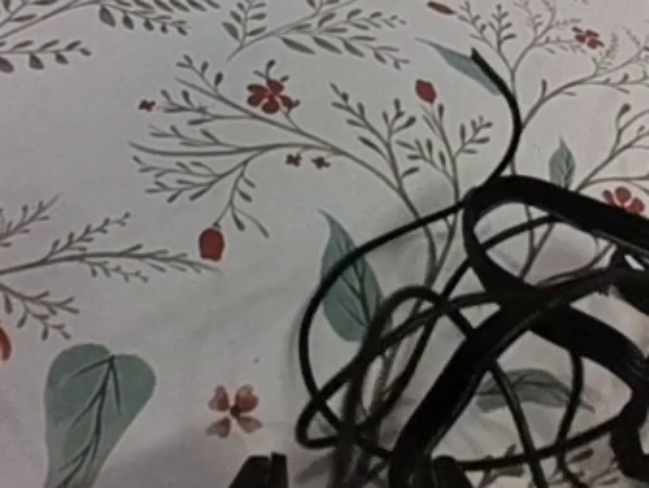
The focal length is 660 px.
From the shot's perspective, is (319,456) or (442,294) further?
(442,294)

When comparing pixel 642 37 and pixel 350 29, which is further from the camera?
pixel 642 37

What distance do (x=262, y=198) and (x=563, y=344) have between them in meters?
0.07

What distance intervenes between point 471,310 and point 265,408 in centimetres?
5.1

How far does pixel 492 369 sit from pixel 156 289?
0.07 metres

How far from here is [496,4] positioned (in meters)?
0.23

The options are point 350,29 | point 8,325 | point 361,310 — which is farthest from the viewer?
point 350,29

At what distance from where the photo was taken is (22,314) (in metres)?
0.12

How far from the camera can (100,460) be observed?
0.11 metres

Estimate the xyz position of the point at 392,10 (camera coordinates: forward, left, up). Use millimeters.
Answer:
(209, -23, 78)

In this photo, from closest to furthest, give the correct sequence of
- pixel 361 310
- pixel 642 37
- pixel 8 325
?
pixel 8 325, pixel 361 310, pixel 642 37

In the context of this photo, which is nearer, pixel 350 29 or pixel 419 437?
pixel 419 437

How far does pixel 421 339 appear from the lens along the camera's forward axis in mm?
136

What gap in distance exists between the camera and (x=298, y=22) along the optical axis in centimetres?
19.3

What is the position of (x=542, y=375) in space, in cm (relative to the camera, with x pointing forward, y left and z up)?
(13.7, -4.7, -3.0)

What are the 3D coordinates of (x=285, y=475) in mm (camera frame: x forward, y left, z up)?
(104, 7, -38)

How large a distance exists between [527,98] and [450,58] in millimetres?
28

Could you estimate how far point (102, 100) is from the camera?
0.512 ft

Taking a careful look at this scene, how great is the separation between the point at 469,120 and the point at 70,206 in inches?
4.42

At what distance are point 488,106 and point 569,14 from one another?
8.8cm

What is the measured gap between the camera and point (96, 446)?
0.11 metres

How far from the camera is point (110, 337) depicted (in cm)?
12.1

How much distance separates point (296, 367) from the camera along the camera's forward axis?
12.6 cm
